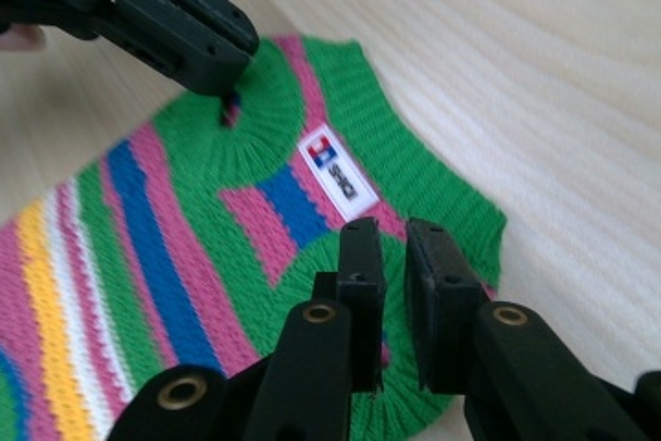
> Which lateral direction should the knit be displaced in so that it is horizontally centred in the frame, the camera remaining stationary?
right
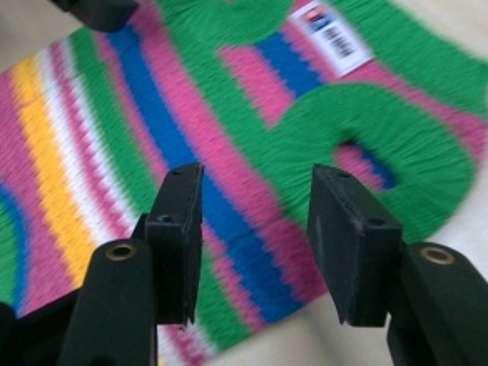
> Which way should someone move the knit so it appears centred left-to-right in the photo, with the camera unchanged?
right
